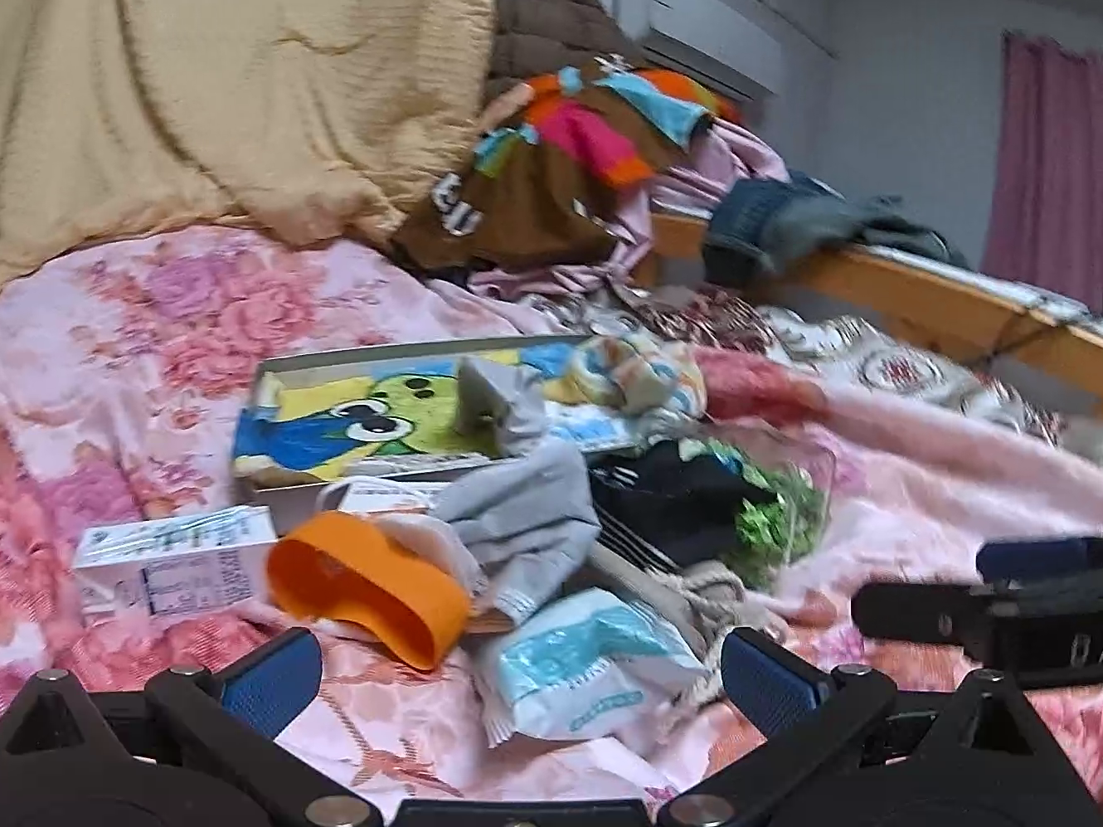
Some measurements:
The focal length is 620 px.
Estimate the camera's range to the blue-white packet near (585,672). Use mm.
About 223 mm.

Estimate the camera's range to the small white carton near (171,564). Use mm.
About 272 mm.

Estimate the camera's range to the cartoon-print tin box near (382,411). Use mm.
About 552 mm.

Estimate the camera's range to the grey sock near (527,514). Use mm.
About 280 mm.

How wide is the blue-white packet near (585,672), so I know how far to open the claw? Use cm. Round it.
Close to 6 cm.

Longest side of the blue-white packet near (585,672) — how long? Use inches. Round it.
Estimated 3 in.

